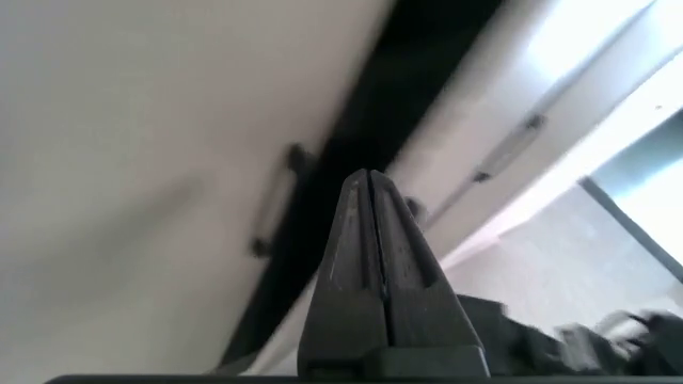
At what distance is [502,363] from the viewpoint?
0.356m
